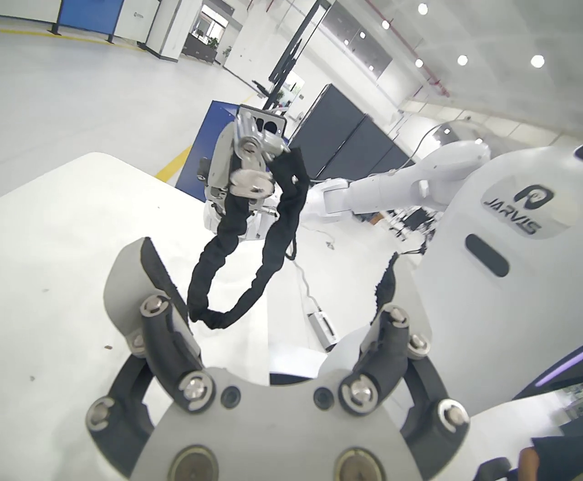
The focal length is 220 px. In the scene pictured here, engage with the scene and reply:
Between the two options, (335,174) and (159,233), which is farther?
(335,174)

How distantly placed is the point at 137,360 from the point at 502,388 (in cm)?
40.5

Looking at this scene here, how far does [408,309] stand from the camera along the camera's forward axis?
0.293ft

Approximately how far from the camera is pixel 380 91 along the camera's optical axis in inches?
231.71

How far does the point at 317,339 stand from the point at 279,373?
2.732 feet

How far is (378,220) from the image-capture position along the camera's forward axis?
17.699ft

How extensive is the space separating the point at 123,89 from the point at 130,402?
146.18 inches

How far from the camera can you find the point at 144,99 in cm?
271.8

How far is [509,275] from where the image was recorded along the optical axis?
224 millimetres

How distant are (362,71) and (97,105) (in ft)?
20.747

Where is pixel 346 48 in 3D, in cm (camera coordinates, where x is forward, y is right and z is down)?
(538.7, 177.1, -506.9)

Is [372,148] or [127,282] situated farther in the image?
[372,148]

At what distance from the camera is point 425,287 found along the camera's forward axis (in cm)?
34.0

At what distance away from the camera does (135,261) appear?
83mm

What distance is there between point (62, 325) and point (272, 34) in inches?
299.35

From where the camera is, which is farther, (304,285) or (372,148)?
(372,148)

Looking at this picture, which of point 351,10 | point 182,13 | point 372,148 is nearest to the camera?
point 372,148

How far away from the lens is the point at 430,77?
5452mm

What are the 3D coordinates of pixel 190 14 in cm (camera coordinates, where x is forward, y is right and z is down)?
(438.0, -193.6, -501.6)

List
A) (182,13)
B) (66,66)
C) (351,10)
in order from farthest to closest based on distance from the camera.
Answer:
(351,10) → (182,13) → (66,66)

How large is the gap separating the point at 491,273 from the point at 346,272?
242.2cm

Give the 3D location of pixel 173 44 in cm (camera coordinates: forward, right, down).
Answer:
(459.3, -235.8, -447.9)

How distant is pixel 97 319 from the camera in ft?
1.095
